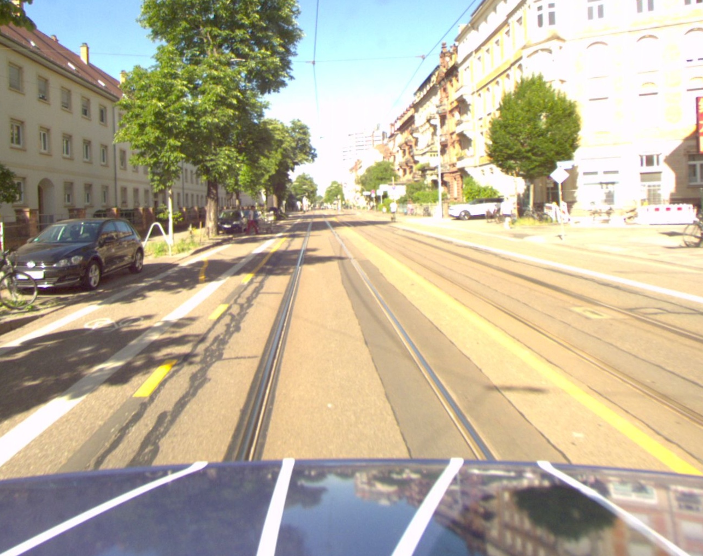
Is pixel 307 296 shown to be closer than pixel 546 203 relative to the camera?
Yes

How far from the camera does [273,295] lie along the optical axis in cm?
941

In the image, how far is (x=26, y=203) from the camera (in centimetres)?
2415

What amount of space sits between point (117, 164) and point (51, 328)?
32.9 m

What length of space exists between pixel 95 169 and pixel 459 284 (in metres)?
30.4

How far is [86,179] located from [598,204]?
115ft

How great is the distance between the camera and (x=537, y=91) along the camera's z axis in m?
31.1

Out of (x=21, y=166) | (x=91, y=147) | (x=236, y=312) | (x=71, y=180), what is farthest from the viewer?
(x=91, y=147)

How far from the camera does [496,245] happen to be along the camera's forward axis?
764 inches

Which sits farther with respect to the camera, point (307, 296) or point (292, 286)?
point (292, 286)

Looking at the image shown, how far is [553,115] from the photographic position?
106 feet

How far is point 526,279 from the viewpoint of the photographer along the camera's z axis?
11.1 meters

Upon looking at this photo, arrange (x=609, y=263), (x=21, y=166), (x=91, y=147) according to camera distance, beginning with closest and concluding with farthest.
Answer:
(x=609, y=263) → (x=21, y=166) → (x=91, y=147)

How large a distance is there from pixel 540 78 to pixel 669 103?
9.60 m

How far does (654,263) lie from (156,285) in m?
12.0

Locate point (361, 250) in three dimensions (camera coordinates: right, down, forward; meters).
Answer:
(0.23, -1.05, 17.99)

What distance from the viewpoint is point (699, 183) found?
34.9 meters

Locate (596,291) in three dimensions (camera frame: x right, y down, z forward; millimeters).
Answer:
(4294, 165, 9700)

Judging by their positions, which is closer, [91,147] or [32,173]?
[32,173]

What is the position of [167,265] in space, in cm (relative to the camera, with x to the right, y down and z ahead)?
(-558, -36, 1442)

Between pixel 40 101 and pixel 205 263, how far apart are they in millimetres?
18853

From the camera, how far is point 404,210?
59587 millimetres

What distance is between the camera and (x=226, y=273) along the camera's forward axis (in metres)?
12.6
